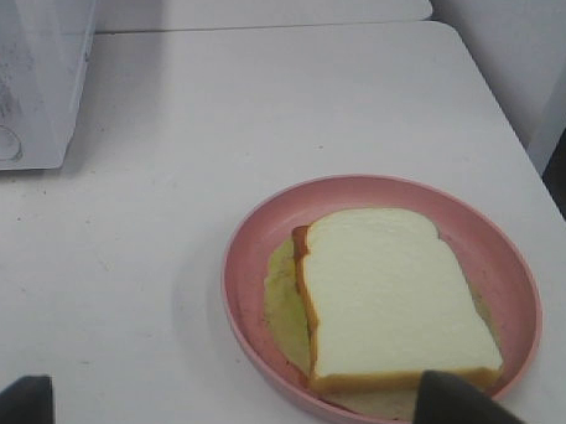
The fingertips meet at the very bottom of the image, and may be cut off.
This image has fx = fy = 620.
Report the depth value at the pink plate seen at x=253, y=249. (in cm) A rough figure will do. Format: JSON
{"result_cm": 45}

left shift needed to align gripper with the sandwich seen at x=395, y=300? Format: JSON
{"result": false}

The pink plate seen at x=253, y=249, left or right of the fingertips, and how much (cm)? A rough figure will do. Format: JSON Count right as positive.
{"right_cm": 2}

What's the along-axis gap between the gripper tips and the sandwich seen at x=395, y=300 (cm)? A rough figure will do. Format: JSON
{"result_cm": 24}

